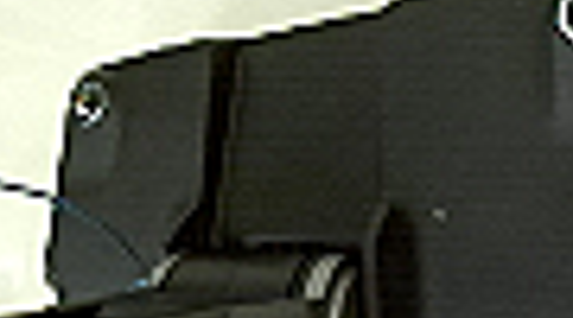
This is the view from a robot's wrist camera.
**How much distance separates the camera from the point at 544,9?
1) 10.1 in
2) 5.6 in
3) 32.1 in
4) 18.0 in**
4)

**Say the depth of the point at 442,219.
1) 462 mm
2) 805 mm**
1)

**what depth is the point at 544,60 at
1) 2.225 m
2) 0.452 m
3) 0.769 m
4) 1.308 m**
2)

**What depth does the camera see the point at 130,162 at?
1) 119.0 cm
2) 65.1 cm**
2)

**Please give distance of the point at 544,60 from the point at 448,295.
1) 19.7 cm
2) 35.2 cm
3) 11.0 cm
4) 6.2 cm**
1)

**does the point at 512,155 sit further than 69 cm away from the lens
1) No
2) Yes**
1)

